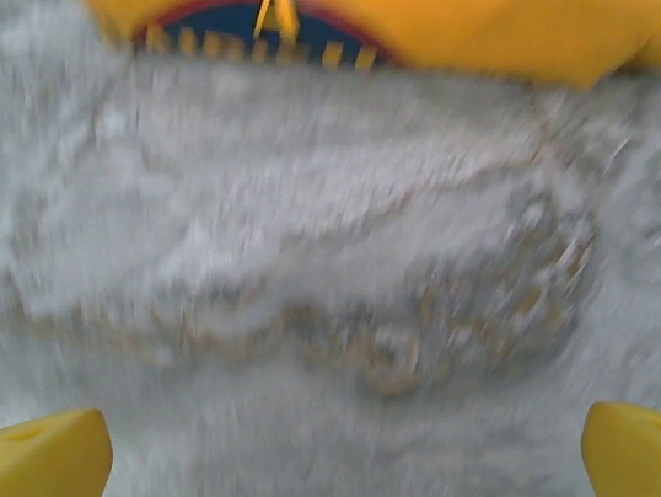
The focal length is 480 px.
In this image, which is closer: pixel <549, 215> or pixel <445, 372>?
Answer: pixel <445, 372>
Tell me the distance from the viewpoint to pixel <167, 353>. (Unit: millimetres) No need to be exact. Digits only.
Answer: 158
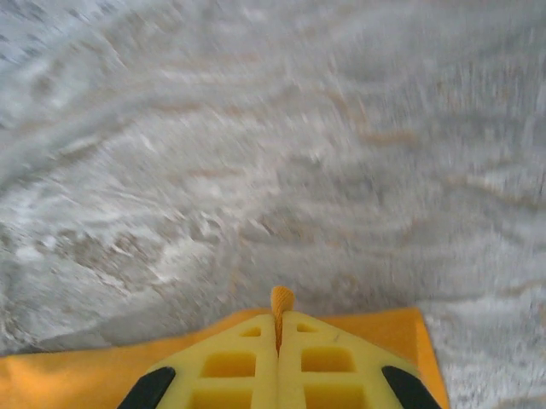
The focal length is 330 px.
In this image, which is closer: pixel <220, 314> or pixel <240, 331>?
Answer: pixel <240, 331>
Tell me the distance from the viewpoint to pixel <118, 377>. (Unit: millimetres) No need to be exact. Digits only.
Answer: 245
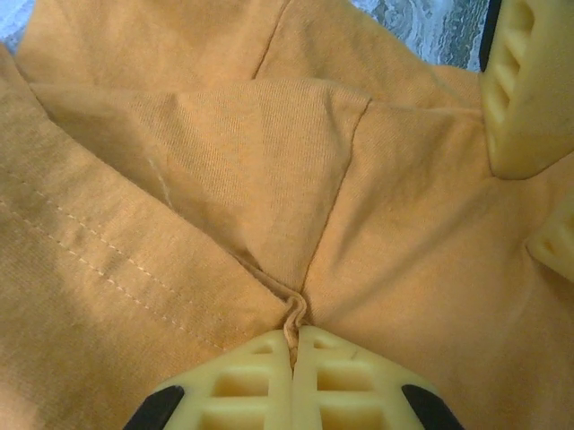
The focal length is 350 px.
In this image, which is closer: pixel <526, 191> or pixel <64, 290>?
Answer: pixel <64, 290>
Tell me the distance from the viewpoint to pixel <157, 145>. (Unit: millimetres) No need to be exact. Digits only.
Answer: 97
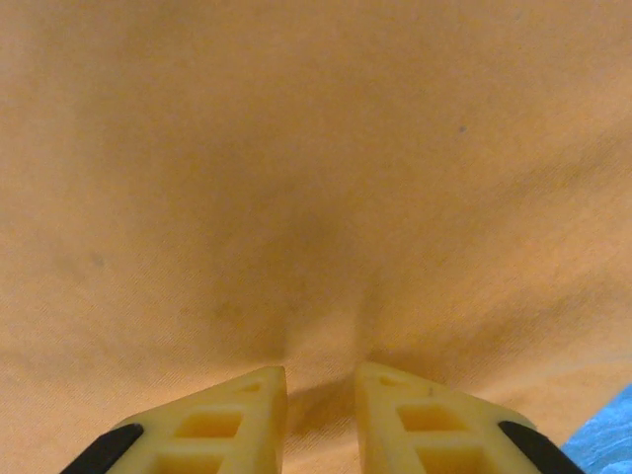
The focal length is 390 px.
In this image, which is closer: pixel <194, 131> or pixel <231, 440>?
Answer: pixel <231, 440>
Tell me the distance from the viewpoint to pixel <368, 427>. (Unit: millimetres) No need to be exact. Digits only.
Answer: 73
